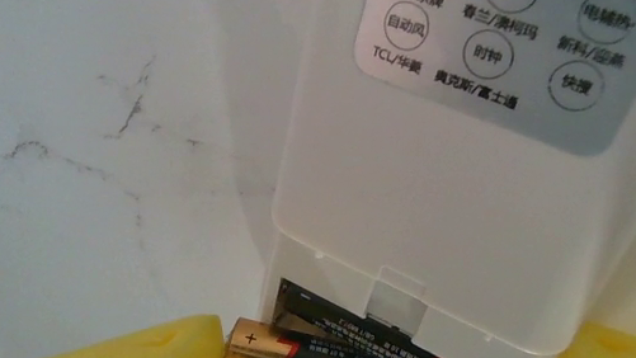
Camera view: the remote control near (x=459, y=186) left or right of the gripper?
right
